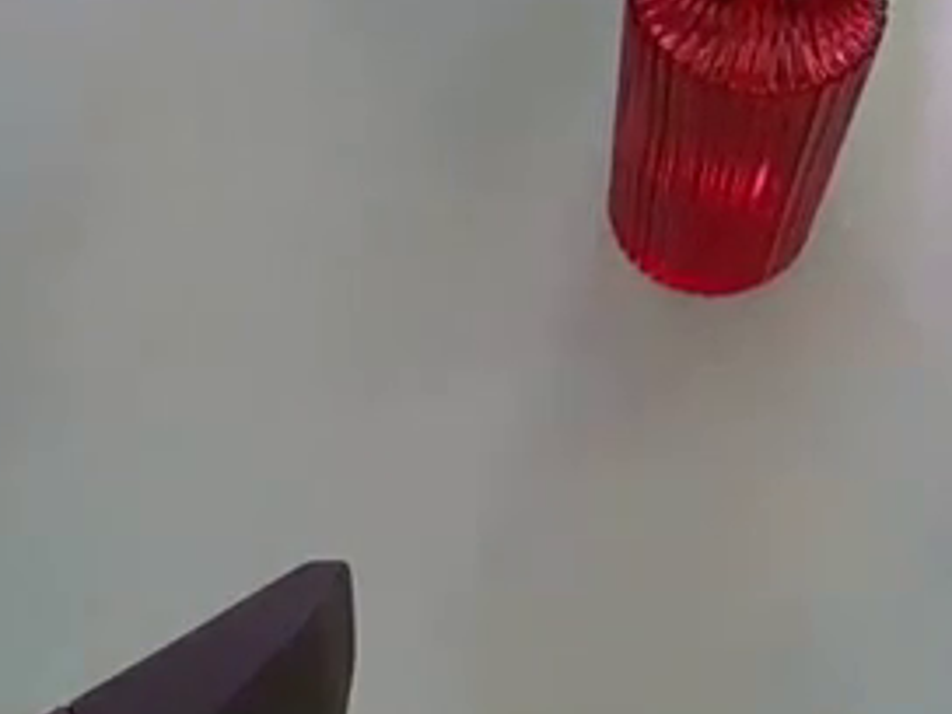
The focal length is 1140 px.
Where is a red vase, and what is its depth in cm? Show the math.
Pixel: (747, 64)
Endpoints: (620, 38), (874, 61)
Size in pixels = √((874 - 620)² + (61 - 38)²) = 255 px
Actual size ≈ 5.7 cm
Depth = focal length · actual size / size in pixels = 1140 · 5.7 / 255 = 25.5 cm
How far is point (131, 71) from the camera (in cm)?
34.9
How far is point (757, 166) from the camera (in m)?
0.271
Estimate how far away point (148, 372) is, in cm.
30.8
